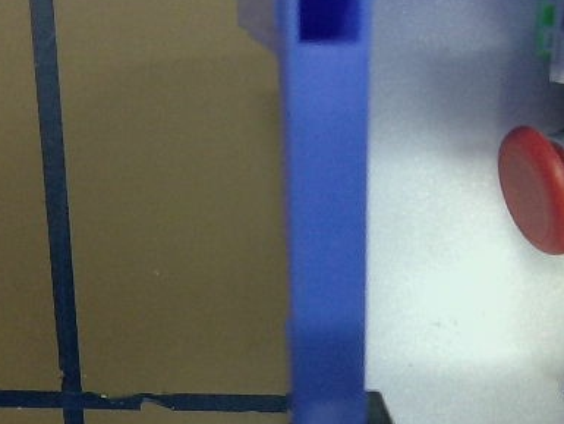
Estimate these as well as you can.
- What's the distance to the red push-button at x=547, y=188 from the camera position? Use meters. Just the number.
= 0.204
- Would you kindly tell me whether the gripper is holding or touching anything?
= It isn't clear from this view whether the gripper is holding or touching anything.
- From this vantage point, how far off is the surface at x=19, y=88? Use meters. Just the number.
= 0.298
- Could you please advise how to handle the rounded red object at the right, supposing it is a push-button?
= Press its face gently and squarely.
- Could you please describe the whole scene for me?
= A long blue bar runs from top to bottom through the middle of the view. To its left is a brown surface marked with dark tape lines, and to its right is a pale, brightly lit surface. A red rounded cap sits near the right edge, with a bit of something green above it.
